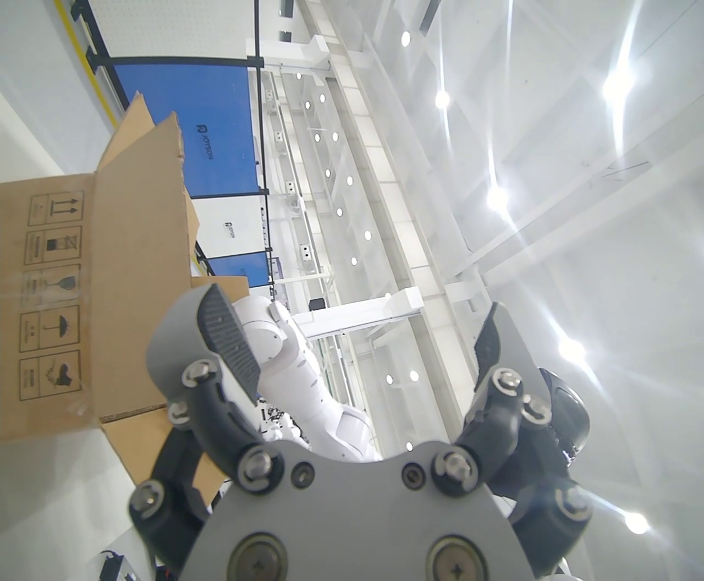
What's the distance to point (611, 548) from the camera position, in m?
roughly 3.076 m
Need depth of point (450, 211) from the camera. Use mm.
roughly 4747 mm
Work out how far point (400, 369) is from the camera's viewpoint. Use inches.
roughly 229.8 in
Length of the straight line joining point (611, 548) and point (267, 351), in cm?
roughly 574.4 cm
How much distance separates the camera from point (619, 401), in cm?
roughly 311.7 cm
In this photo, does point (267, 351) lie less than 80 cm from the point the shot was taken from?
yes
